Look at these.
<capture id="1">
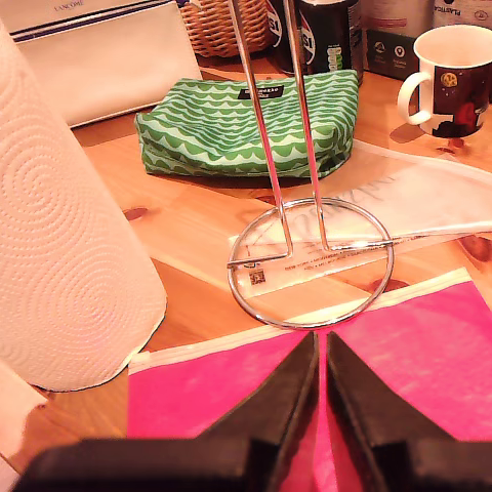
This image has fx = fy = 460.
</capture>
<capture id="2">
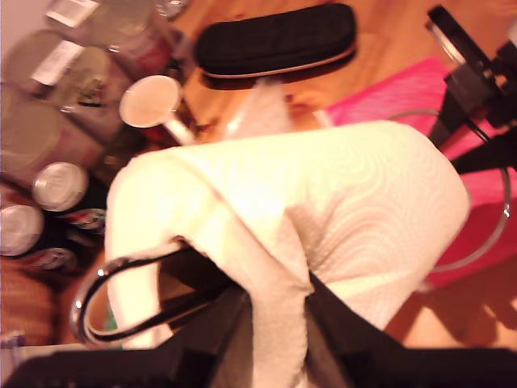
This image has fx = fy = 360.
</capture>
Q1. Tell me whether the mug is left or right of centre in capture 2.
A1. left

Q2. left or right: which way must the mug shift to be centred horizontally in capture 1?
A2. left

